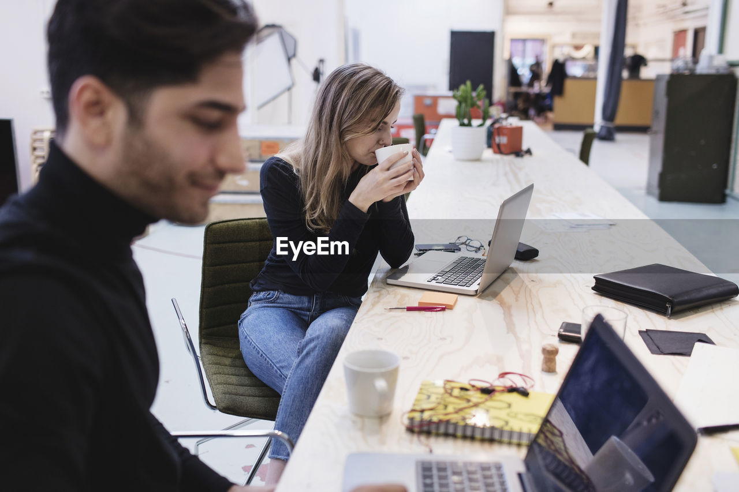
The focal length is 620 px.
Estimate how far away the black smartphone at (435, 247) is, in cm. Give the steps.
Opposite edges: (415, 248), (460, 247)
Real size parallel to the image plane ≈ 14.7 cm
Size in pixels = sqrt((460 - 415)^2 + (248 - 247)^2) = 45 px
Distance from the camera = focal length * real size / size in pixels = 620 * 14.7 / 45 = 202.5 cm
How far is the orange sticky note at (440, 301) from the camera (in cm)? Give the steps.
Opposite edges: (420, 297), (456, 302)
Real size parallel to the image plane ≈ 8.9 cm
Size in pixels = sqrt((456 - 420)^2 + (302 - 297)^2) = 36 px
Distance from the camera = focal length * real size / size in pixels = 620 * 8.9 / 36 = 153.3 cm
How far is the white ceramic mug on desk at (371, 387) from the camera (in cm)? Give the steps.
Opposite edges: (371, 349), (371, 417)
Real size parallel to the image plane ≈ 10.9 cm
Size in pixels = 417 - 349 = 68 px
Distance from the camera = focal length * real size / size in pixels = 620 * 10.9 / 68 = 99.4 cm
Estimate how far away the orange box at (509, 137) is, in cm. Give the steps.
Opposite edges: (491, 139), (522, 139)
Real size parallel to the image plane ≈ 19.3 cm
Size in pixels = 522 - 491 = 31 px
Distance from the camera = focal length * real size / size in pixels = 620 * 19.3 / 31 = 386.0 cm
